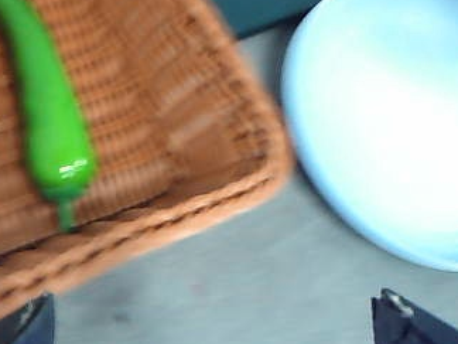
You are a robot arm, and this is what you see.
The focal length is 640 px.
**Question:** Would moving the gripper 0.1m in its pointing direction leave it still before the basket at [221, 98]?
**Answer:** yes

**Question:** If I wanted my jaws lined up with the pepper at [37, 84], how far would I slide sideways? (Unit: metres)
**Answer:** 0.087m left

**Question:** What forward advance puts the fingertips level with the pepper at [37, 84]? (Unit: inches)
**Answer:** 7.6in

